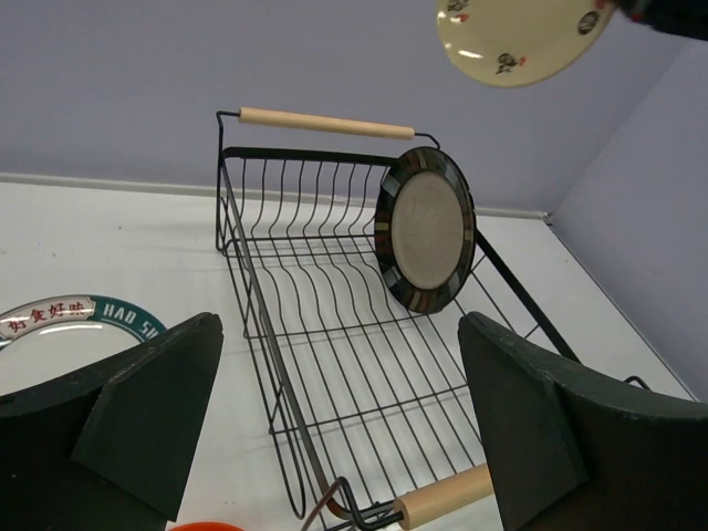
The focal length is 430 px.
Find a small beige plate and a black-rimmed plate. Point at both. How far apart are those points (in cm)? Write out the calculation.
Small beige plate: at (507, 43), depth ≈ 37.3 cm
Black-rimmed plate: at (426, 224), depth ≈ 57.5 cm
Offset across the image ≈ 14.0 cm
Depth offset = 57.5 − 37.3 = 20.2 cm
Straight-line distance = √(offset across the image² + depth offset²) = √(14.0² + 20.2²) = 24.6 cm
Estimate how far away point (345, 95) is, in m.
0.66
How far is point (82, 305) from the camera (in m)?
0.47
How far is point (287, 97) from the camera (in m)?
0.64
